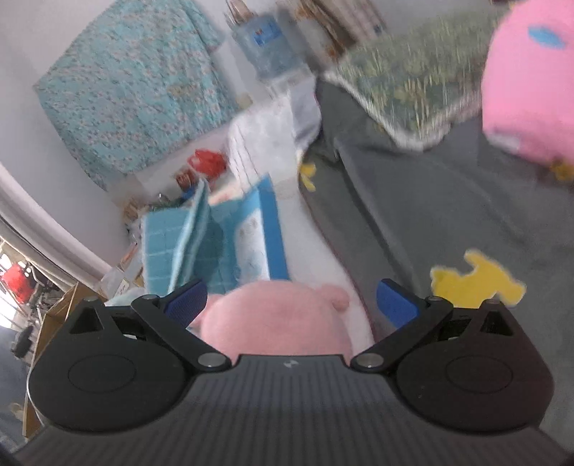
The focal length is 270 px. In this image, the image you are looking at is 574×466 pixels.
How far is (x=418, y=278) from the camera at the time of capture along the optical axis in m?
0.208

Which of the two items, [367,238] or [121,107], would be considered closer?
[367,238]

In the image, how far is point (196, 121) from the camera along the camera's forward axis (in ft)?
5.487

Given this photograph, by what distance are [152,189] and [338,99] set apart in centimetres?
188.2

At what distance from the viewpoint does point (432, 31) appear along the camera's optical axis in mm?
363

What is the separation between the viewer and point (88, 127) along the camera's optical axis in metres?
1.452

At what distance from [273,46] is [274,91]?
284 mm

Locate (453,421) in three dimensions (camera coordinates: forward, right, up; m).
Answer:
(0.032, 0.031, -0.038)

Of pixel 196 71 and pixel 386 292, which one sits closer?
pixel 386 292

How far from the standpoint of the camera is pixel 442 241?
0.221 meters

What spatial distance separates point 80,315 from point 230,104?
1812mm

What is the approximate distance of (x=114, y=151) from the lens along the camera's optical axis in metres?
1.616

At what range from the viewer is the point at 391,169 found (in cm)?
29.4

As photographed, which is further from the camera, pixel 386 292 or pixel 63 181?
pixel 63 181

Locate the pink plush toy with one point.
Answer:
(276, 319)

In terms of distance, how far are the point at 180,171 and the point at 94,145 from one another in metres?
0.737

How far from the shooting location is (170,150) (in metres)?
1.749

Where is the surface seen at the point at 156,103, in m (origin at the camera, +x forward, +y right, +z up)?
(1.522, -0.890, 0.780)
